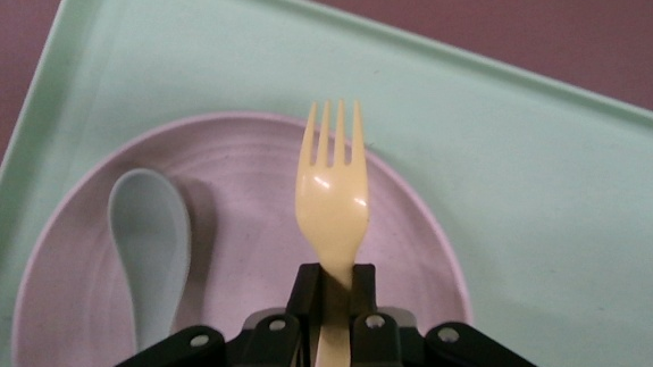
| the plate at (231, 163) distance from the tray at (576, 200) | 163 mm |
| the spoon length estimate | 71 mm |
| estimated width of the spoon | 33 mm |
